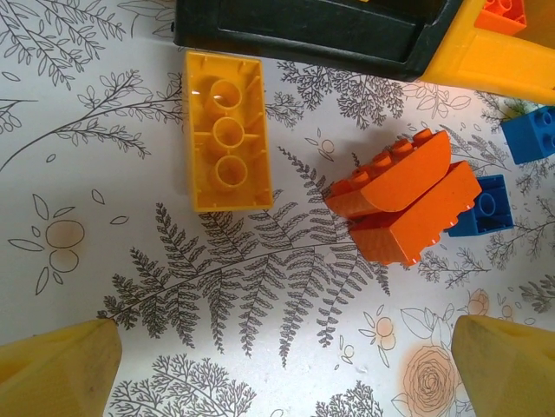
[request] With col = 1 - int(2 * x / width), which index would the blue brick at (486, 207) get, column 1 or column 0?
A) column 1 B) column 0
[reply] B)
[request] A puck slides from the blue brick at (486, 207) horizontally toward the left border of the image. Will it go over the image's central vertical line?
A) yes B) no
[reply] A)
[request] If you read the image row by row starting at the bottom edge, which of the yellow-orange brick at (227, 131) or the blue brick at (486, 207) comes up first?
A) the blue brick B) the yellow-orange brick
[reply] A)
